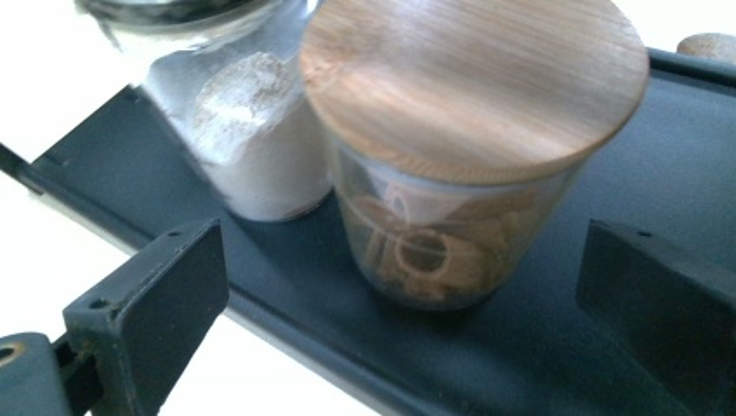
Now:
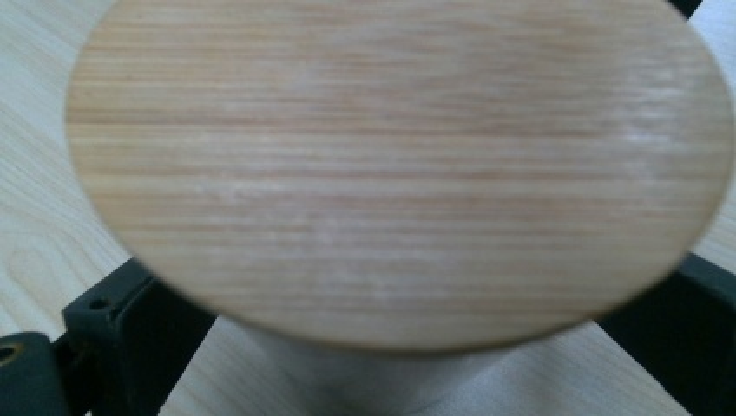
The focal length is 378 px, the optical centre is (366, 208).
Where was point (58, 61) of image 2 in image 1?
out of view
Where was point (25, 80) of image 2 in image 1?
out of view
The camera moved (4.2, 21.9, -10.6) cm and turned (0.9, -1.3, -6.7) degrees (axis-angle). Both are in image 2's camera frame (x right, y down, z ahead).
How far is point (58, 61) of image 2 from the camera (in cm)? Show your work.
Same point in image 1: out of view, so can't triangulate
Estimated depth ~ 18.1 cm
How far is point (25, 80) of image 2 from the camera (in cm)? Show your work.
Same point in image 1: out of view, so can't triangulate
Estimated depth ~ 17.3 cm
